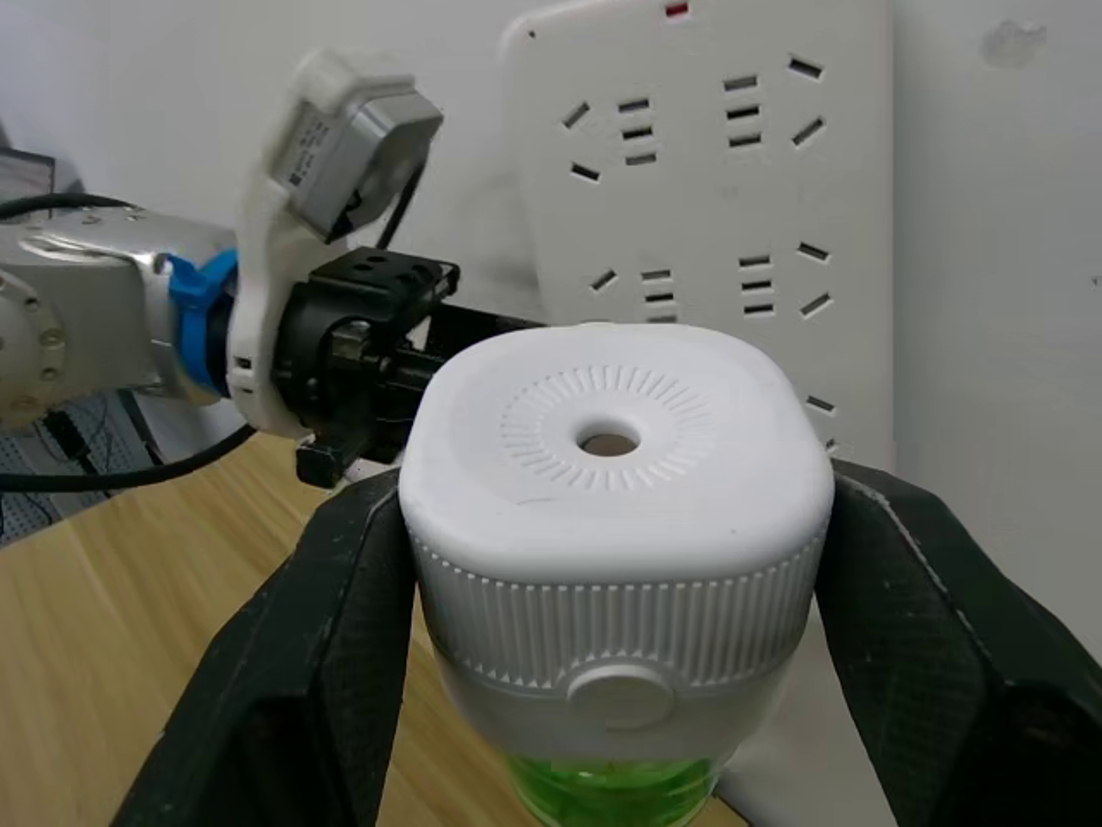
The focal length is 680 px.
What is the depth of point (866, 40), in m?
0.15
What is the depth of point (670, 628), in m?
0.07
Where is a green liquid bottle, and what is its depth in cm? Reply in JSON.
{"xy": [612, 784], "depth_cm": 9.3}
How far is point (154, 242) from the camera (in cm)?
21.9
